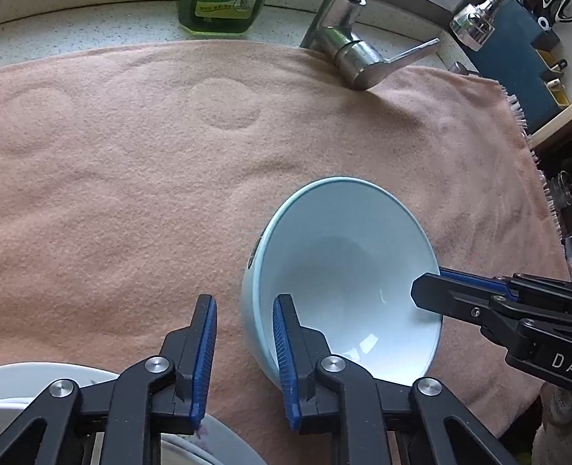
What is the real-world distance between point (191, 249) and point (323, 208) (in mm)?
68

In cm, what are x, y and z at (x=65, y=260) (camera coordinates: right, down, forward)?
(-10.6, 1.5, 12.7)

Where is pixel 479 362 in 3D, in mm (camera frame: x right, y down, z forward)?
(166, 108, 215)

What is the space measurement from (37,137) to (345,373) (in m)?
0.20

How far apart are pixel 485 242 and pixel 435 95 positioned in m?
0.17

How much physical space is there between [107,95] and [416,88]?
0.971 ft

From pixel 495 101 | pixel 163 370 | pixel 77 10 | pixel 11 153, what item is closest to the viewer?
pixel 163 370

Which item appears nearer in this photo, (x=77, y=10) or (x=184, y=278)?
(x=184, y=278)

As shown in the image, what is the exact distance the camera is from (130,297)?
13.5 centimetres

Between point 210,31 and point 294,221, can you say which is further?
point 210,31

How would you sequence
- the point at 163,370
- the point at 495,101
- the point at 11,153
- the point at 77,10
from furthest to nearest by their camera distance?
the point at 495,101, the point at 77,10, the point at 11,153, the point at 163,370

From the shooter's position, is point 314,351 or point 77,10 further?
point 77,10

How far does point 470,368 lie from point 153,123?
0.29 meters

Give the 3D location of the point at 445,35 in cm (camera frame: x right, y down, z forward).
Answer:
(29.1, -33.2, 42.5)

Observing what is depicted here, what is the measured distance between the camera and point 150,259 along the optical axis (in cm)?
14.5

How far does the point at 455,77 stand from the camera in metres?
0.34

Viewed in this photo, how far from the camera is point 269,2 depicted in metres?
0.31

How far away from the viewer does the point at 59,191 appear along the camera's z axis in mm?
137

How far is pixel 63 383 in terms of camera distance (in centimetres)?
6.0

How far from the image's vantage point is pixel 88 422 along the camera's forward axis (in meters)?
0.06

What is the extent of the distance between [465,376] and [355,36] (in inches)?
11.59

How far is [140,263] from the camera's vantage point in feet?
0.47

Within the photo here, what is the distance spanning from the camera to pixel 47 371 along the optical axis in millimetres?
91
